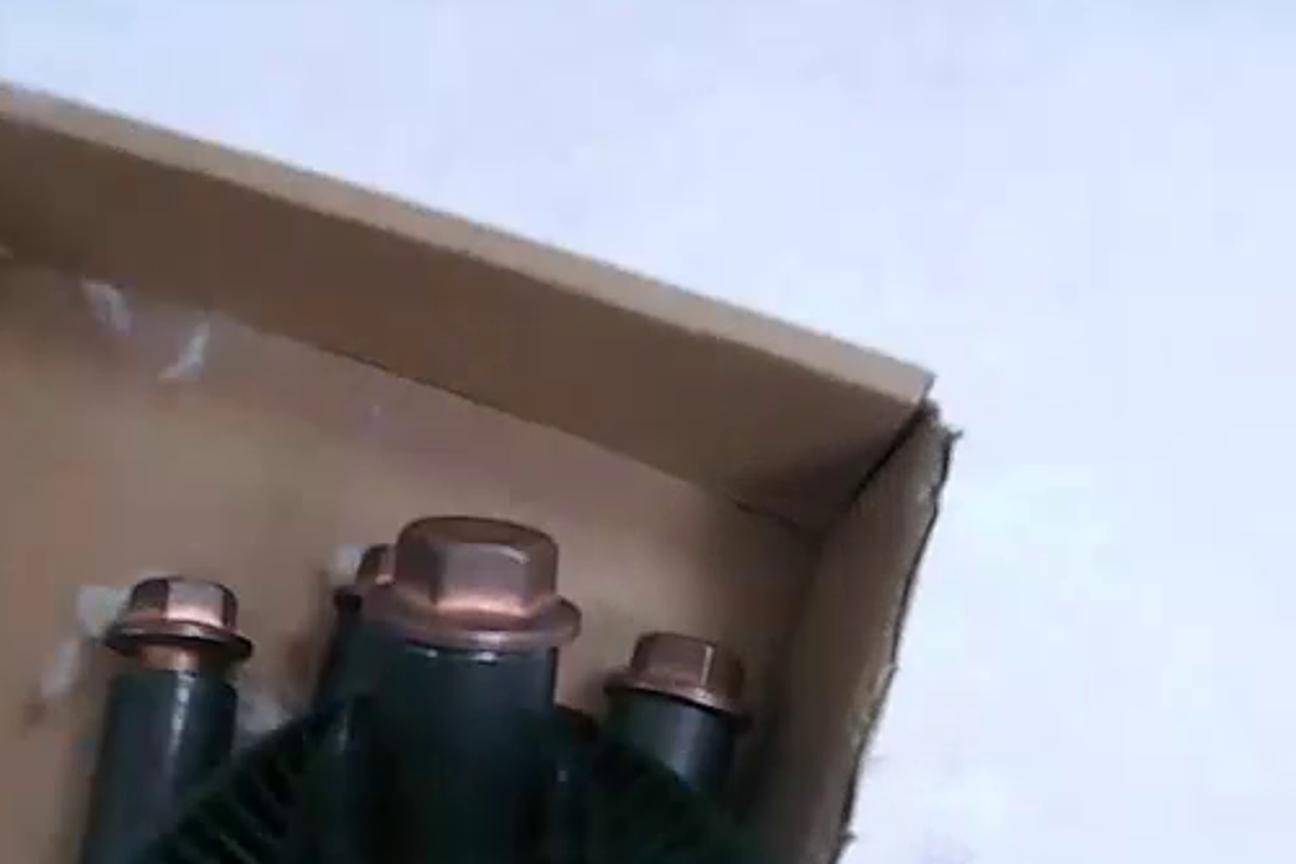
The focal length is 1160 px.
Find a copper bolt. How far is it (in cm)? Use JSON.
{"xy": [469, 585], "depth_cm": 12.1}
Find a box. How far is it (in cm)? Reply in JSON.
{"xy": [420, 262], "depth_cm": 16.7}
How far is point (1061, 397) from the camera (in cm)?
19.4
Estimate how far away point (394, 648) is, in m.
0.121
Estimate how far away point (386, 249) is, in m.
0.168
